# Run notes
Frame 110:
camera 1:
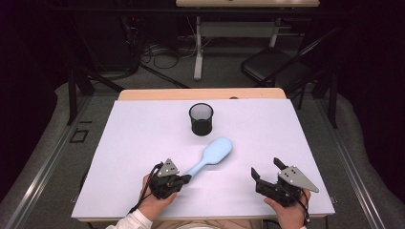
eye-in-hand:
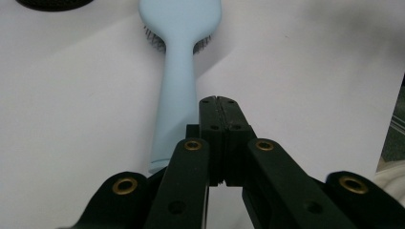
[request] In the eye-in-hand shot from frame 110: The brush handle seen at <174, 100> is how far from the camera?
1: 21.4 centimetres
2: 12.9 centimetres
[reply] 2
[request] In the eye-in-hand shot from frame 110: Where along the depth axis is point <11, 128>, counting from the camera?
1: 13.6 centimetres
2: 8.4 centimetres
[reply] 1
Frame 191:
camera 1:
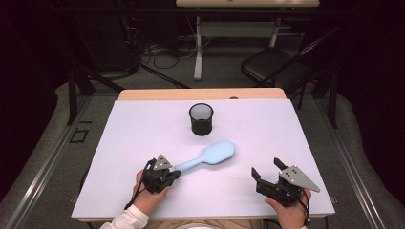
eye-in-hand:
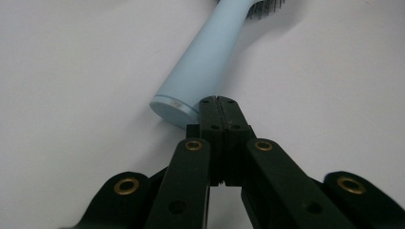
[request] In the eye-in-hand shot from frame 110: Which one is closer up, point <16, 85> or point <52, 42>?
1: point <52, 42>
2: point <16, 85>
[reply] 2
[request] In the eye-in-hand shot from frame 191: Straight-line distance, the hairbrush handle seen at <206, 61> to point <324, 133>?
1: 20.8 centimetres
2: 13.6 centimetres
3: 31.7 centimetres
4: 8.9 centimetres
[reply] 4
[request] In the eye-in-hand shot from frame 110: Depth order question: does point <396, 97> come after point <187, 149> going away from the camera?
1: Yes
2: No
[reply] 1
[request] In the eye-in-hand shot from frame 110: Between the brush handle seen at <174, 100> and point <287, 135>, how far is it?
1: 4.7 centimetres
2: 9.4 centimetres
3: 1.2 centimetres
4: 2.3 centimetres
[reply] 2
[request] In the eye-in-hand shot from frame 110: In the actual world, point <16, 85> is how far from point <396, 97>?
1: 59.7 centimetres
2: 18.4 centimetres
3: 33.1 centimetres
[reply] 3
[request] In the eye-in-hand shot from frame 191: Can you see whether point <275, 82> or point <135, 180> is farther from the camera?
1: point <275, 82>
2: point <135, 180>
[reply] 1
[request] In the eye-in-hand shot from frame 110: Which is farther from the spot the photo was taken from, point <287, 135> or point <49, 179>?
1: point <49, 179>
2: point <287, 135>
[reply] 2
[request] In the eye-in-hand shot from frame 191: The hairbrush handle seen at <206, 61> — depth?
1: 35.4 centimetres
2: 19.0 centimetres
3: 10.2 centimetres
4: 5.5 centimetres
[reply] 3
